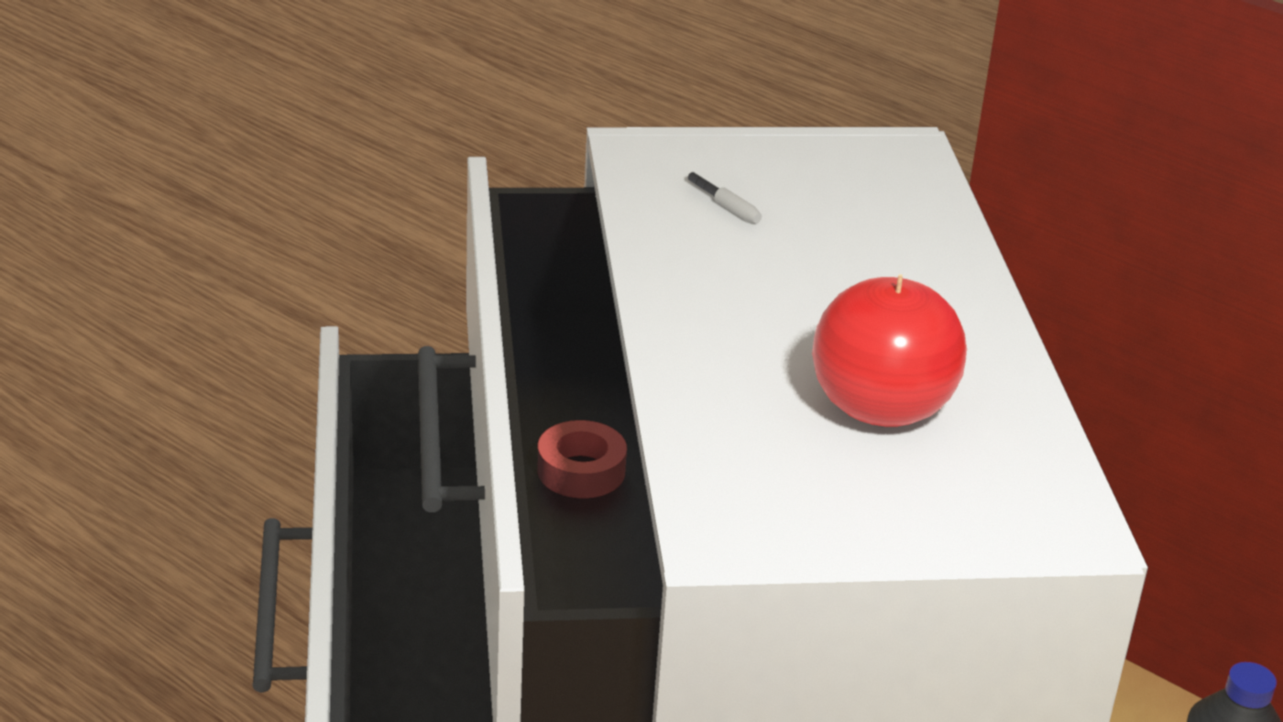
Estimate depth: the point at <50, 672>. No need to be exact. 2.6 m
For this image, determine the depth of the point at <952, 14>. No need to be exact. 4.4 m
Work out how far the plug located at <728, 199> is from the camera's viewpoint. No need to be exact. 1.3 m
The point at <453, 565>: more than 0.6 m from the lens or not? yep
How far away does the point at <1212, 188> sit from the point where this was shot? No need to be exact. 1.8 m
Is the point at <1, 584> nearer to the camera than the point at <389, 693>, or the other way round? the point at <389, 693>
